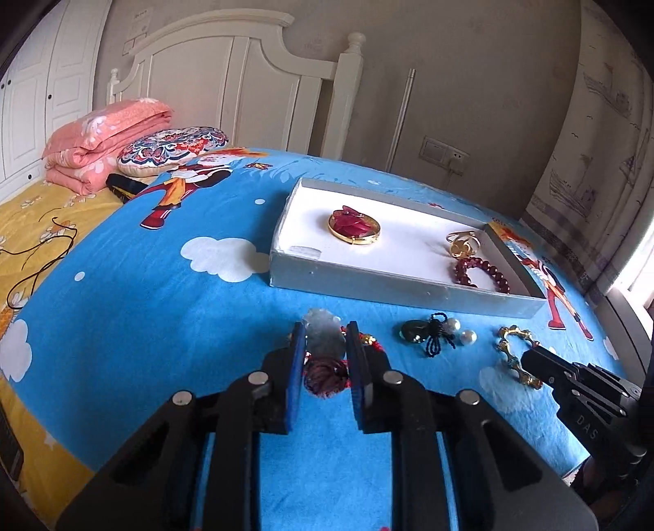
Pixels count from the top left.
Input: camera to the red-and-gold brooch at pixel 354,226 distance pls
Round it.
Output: approx. 25 cm
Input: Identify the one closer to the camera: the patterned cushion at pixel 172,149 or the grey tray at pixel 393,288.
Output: the grey tray
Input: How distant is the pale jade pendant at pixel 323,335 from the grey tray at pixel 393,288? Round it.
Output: approx. 9 cm
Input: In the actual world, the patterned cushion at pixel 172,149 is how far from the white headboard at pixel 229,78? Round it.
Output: approx. 48 cm
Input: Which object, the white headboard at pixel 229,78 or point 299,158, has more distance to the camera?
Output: the white headboard at pixel 229,78
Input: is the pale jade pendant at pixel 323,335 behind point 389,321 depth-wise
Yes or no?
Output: no
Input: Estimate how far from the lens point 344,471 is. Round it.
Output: approx. 10 cm
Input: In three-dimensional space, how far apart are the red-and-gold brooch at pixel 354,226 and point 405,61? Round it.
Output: approx. 78 cm
